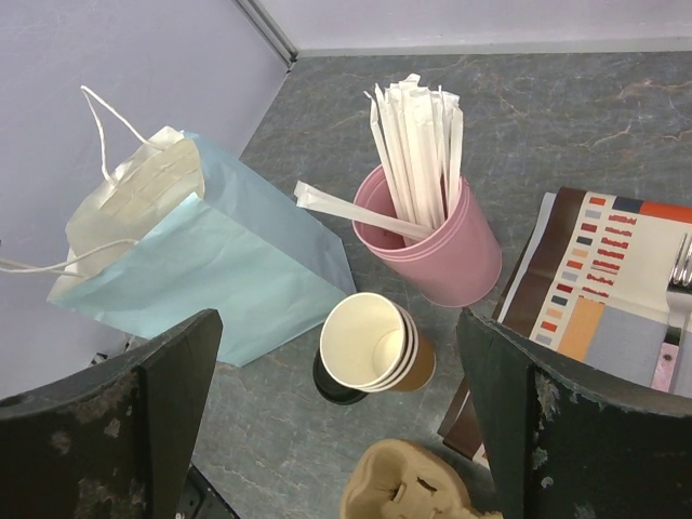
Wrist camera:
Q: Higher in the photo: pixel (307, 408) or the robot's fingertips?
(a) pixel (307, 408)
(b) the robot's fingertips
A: b
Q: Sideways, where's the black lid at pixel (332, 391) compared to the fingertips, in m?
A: 0.011m left
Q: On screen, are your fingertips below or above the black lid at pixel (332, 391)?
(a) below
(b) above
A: b
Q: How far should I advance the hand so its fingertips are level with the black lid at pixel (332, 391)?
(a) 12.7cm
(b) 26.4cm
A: a
